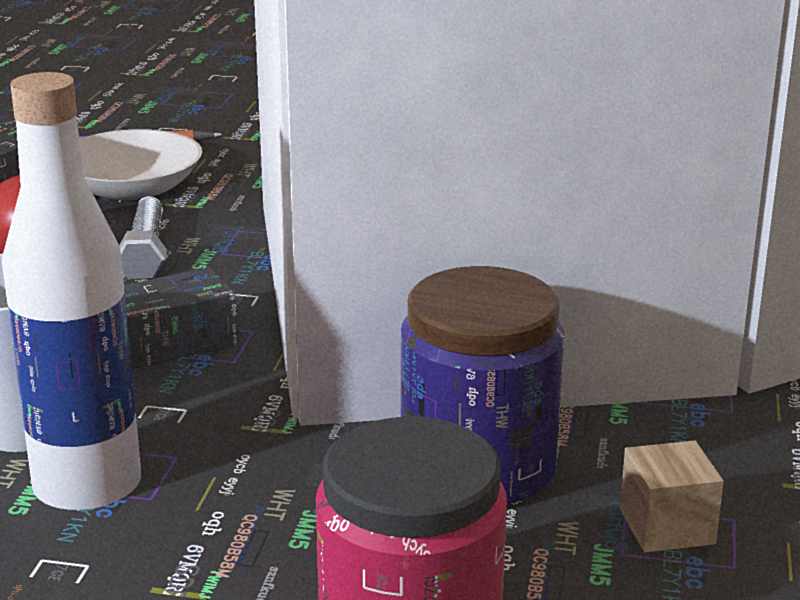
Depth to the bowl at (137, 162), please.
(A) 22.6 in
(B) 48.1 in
B

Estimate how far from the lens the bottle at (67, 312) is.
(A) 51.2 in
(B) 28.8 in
B

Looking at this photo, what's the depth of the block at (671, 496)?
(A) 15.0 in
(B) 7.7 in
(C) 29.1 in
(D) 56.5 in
C

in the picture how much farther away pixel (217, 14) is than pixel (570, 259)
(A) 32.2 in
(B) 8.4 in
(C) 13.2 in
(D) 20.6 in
A

